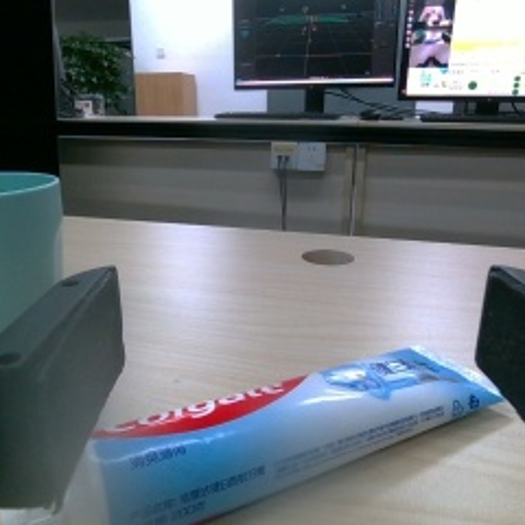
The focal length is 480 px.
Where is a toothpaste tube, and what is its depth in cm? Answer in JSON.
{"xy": [193, 460], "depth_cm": 15.1}
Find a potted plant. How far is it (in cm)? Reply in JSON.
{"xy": [95, 57], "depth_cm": 227.8}
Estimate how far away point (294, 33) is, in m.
1.706
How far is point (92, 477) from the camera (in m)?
0.138
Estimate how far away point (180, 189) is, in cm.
159.5
